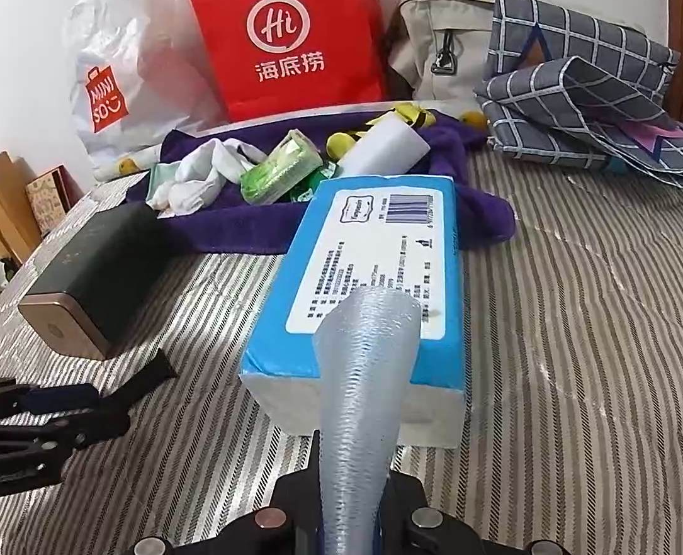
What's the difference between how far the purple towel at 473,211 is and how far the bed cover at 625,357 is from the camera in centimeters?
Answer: About 7.6 cm
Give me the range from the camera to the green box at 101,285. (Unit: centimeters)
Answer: About 24.6 cm
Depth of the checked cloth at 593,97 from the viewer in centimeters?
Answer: About 27.7 cm
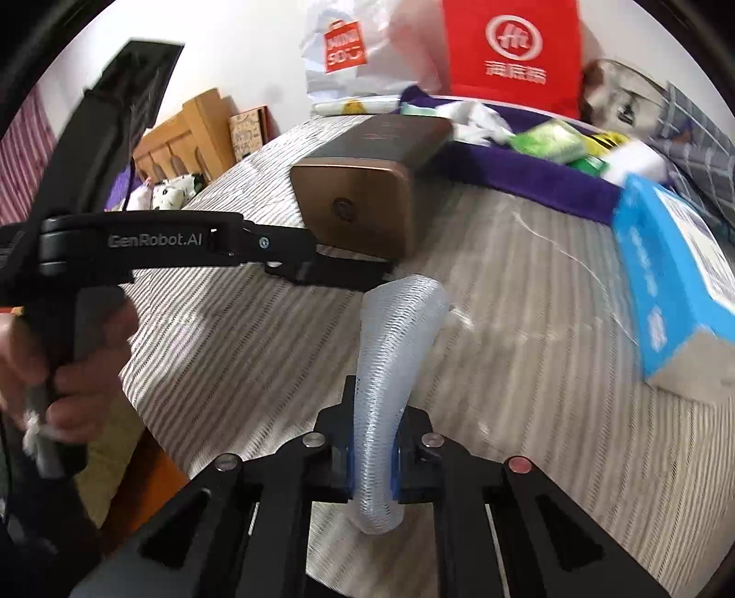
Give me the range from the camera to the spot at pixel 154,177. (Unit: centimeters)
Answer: About 104.4 cm
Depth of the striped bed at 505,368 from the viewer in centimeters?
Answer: About 12.6 cm
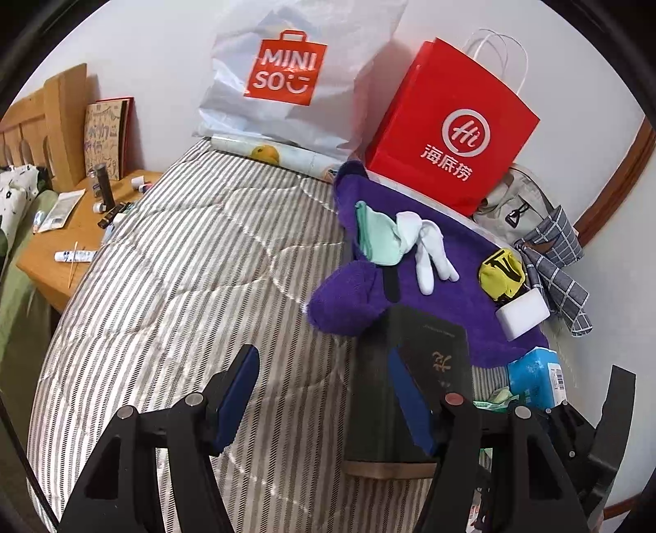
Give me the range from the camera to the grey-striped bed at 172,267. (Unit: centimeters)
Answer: About 19.6 cm
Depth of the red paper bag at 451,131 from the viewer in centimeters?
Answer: About 30.1 cm
